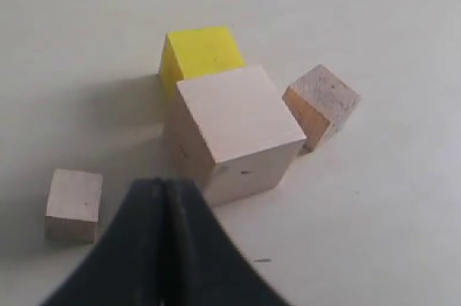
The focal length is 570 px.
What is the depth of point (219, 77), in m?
0.472
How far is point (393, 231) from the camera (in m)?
0.492
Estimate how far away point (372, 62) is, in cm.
62.1
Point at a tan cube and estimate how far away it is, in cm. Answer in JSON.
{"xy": [233, 138], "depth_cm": 43.4}
